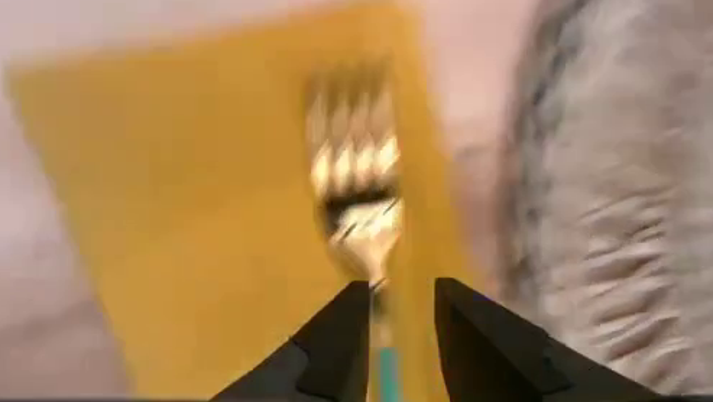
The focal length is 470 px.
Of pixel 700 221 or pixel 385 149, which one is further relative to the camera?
pixel 700 221

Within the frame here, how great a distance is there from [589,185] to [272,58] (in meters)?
0.12

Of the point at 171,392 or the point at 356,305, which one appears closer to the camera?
the point at 356,305

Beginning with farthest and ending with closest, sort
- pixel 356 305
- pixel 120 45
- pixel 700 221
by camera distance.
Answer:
pixel 700 221 → pixel 120 45 → pixel 356 305

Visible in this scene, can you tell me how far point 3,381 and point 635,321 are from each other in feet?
0.76

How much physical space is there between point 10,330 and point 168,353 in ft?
0.16

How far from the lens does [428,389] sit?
170mm

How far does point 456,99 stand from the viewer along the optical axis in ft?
0.53

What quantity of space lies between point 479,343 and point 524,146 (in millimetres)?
111

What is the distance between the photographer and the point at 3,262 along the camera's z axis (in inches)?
5.76

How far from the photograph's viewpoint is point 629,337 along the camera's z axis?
186 mm

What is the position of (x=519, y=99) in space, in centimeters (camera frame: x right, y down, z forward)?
(5.7, -3.6, 16.5)

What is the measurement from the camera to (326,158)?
0.503ft

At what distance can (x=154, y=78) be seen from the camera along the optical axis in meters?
0.14

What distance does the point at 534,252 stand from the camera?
0.567 ft

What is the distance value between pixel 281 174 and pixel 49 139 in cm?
7.0

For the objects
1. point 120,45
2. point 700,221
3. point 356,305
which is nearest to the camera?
point 356,305

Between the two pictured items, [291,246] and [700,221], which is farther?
[700,221]

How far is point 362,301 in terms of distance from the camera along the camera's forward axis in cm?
9.0

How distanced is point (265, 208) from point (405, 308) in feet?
0.20

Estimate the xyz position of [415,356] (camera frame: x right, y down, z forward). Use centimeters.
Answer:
(2.2, 5.6, 16.8)

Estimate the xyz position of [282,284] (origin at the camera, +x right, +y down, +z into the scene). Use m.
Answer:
(-0.025, 0.028, 0.157)

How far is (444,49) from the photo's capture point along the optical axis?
0.16m
